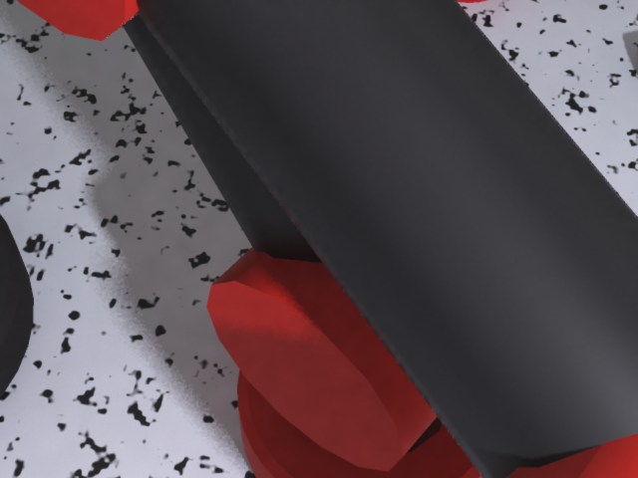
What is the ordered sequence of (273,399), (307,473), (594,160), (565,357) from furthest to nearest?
(594,160)
(307,473)
(273,399)
(565,357)

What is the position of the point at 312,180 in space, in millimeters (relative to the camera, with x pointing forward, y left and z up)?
(233, 1, 13)

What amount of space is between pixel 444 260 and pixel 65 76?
387mm

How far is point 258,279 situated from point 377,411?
0.054 meters

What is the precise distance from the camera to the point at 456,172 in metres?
0.220

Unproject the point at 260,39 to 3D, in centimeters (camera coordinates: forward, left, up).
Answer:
(23.4, 1.3, 4.4)

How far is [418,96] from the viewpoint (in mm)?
224

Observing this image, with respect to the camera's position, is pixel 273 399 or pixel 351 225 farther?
pixel 273 399

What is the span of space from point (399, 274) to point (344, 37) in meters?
0.052

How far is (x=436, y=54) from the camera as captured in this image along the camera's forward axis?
0.229 m

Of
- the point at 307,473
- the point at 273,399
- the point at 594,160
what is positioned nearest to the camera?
the point at 273,399

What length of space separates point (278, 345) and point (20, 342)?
6.52 inches

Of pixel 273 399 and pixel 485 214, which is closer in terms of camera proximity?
pixel 485 214

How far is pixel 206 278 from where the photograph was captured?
19.31 inches

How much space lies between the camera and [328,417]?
349 millimetres

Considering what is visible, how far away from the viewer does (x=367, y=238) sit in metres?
0.227

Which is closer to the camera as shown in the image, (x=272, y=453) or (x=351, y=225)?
(x=351, y=225)

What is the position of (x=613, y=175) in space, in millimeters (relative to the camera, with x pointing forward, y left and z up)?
(528, -147, 32)

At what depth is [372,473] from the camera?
0.402 metres

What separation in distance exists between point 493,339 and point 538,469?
28mm

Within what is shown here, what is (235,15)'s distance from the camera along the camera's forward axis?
0.775 feet

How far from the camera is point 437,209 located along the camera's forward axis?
219 millimetres

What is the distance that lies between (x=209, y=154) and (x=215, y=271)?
186 mm
